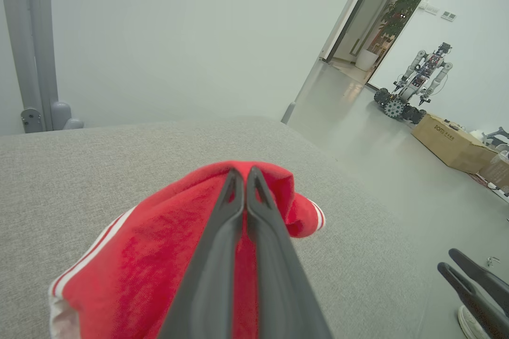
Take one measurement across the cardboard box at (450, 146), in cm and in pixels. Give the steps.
True size ≈ 30.3 cm
Endpoints: (441, 160), (462, 130)
Size in the image = √((462 - 441)² + (160 - 130)²) = 37 px
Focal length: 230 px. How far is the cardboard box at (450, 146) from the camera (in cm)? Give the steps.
Depth = focal length · true size / size in the image = 230 · 30.3 / 37 = 188.4 cm
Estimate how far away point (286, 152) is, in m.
0.466
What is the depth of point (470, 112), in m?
2.397
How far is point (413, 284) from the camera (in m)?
0.332
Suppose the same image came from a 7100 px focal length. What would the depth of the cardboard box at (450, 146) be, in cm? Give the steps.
Depth = focal length · true size / size in the image = 7100 · 30.3 / 37 = 5814.3 cm
